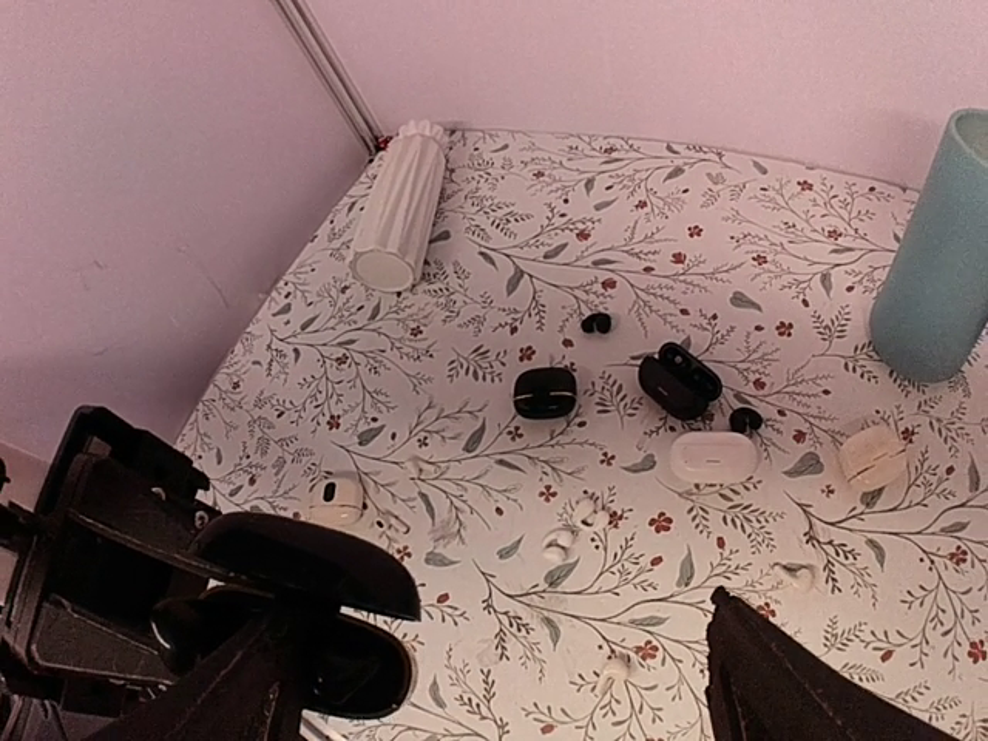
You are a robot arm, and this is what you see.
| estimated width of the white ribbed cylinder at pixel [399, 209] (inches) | 3.0 |
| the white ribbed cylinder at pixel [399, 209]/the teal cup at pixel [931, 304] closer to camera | teal cup |
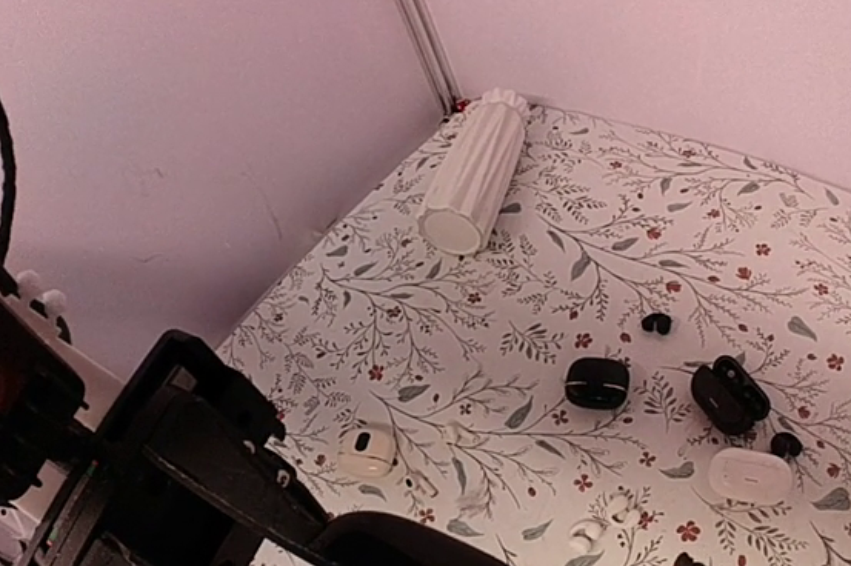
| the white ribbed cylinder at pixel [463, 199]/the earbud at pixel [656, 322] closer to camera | earbud |
